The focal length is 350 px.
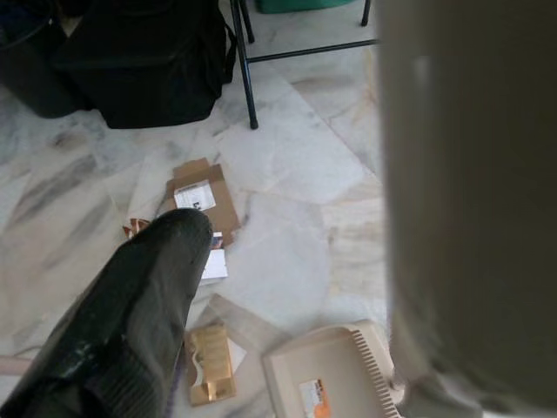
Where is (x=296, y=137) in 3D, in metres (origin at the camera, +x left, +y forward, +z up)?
(-0.053, 1.014, 0.196)

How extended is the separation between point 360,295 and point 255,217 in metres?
0.319

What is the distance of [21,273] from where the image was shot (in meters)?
0.906

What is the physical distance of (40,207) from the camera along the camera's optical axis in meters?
1.002

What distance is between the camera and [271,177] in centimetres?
95.5

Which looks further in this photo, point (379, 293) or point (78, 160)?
point (78, 160)

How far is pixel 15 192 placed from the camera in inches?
41.11

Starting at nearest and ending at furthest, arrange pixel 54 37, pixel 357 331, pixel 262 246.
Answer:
pixel 357 331
pixel 262 246
pixel 54 37

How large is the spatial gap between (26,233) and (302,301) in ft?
2.562

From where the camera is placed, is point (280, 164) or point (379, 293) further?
point (280, 164)

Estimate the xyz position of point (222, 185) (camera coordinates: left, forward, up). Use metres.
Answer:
(0.143, 0.903, 0.052)

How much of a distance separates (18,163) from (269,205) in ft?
2.714

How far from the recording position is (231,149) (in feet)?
3.348

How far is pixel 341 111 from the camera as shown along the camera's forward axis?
103.9 cm

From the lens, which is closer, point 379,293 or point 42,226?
point 379,293

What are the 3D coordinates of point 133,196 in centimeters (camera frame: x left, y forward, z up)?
(40.2, 97.8, 2.5)

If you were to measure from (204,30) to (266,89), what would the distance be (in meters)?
0.254

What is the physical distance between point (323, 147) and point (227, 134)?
290 millimetres

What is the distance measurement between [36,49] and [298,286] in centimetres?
97.9

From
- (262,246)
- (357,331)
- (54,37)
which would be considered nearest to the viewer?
(357,331)

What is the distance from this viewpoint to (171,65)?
0.906 m

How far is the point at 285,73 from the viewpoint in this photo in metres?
1.154

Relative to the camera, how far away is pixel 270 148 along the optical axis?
100.3 centimetres
